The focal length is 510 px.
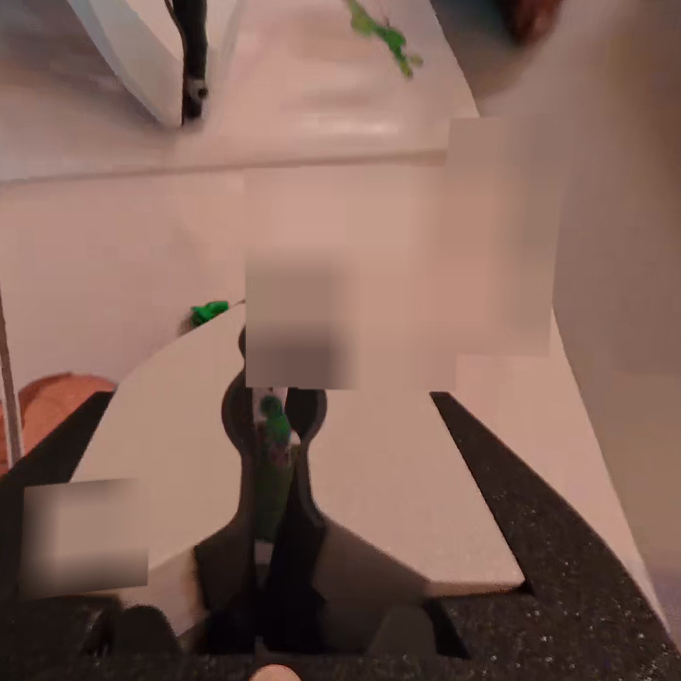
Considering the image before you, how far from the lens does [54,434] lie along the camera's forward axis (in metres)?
0.079

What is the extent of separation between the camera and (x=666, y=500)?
0.177 meters

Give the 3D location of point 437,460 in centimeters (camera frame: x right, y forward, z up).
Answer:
(1.5, 8.3, -1.9)

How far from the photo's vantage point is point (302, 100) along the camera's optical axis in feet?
0.597

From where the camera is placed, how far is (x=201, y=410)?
8.7 centimetres

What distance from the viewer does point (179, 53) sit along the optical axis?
13.7 cm

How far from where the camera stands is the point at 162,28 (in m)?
0.132

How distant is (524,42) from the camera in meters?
0.223

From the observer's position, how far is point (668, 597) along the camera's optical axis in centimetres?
16.6

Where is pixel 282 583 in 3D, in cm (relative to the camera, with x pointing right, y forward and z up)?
(-1.6, 13.1, -6.4)

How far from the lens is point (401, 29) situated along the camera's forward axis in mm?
208

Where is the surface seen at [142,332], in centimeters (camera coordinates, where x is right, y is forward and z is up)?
(-5.8, 13.9, 0.2)
